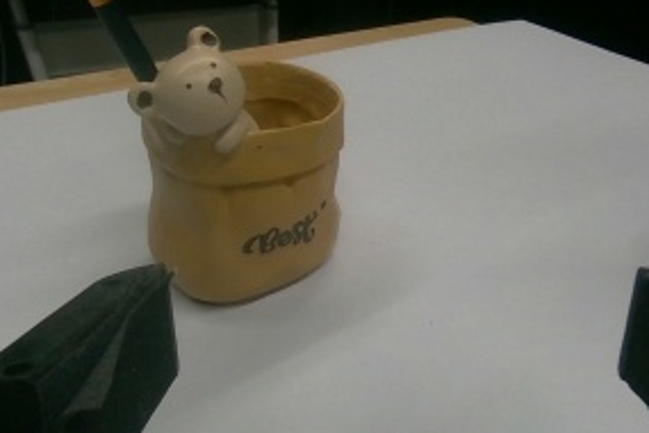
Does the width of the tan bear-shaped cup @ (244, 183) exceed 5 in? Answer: Nope
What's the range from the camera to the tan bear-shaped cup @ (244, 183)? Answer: About 17.5 cm
